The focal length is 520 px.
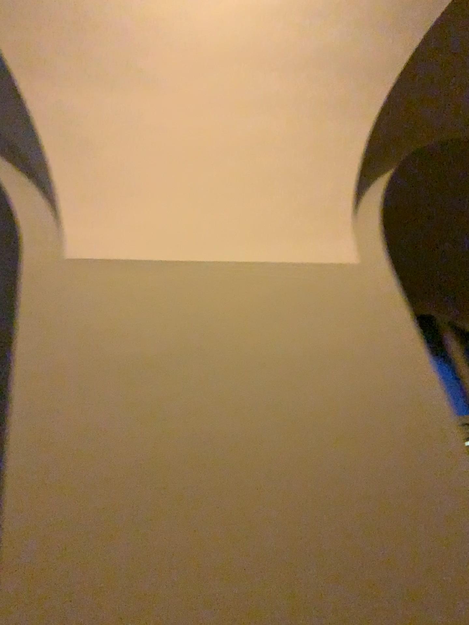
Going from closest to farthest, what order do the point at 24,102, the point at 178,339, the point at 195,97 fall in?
the point at 178,339
the point at 24,102
the point at 195,97

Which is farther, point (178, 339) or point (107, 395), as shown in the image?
point (178, 339)

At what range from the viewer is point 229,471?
1.67 meters

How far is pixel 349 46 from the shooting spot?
2.55m

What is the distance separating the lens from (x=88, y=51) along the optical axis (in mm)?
2221

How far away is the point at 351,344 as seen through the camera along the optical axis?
2.10m

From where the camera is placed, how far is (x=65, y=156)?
86.2 inches

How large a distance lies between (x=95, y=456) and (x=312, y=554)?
73cm

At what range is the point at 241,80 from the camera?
243 centimetres

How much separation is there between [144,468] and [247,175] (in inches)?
55.7

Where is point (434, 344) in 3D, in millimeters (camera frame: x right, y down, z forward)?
(1654, 313, 4270)

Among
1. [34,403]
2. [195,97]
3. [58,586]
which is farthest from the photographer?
[195,97]

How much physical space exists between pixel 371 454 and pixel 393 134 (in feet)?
6.53

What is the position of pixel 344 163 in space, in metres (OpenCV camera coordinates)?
(0.55, -0.71, 2.59)

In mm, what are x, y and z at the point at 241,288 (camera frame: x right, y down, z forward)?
(35, -75, 2148)

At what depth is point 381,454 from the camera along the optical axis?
6.04 ft

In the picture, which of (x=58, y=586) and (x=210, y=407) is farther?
(x=210, y=407)

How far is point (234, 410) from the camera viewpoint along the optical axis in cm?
180

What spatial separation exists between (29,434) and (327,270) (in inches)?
54.5

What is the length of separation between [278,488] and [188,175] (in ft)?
4.56

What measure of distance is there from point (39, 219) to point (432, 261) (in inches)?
119

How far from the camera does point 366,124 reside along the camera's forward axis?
263 cm

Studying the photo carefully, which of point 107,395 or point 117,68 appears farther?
point 117,68
